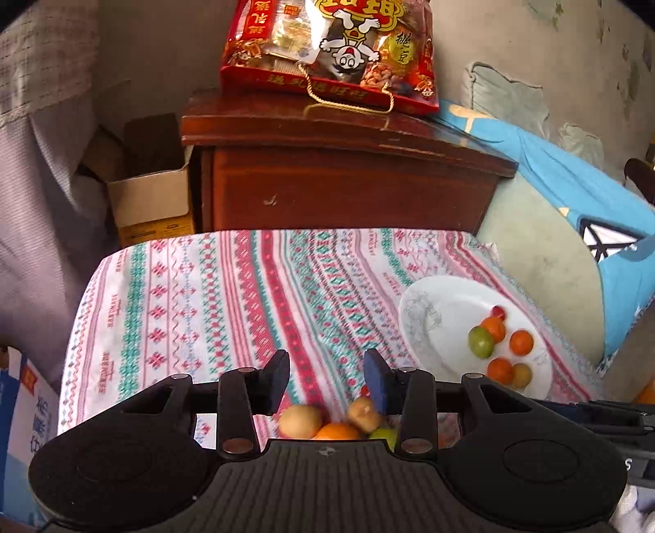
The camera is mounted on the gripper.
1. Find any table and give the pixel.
x=213, y=295
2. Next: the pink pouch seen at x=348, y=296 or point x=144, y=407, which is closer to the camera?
Pink pouch not found
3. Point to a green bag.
No green bag in view
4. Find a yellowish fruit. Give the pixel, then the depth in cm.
x=299, y=421, 19.5 cm
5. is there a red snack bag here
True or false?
True
